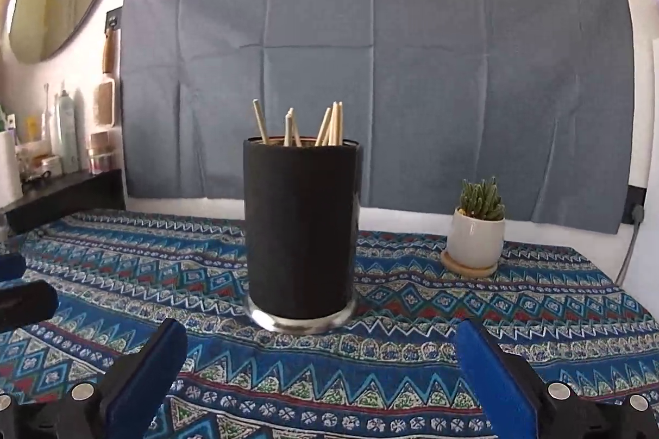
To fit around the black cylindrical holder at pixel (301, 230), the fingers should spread 10 centimetres.
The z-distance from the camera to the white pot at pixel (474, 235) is 38 centimetres.
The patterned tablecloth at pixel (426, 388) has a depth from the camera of 22 centimetres.
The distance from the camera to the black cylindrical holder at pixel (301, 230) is 27 centimetres.
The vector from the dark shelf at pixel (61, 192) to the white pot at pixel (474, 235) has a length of 74 centimetres.
